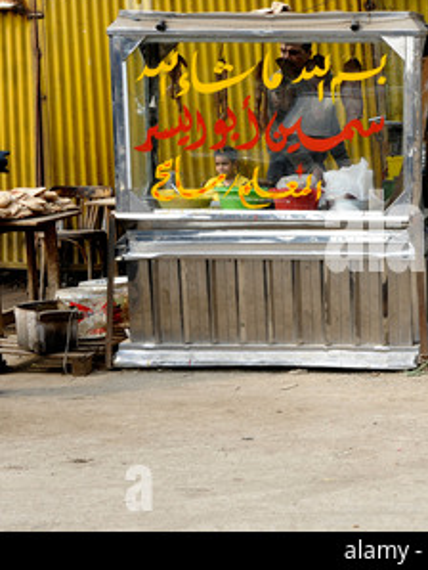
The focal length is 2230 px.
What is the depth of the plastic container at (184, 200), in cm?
1287.5
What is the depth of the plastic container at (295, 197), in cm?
1277.3
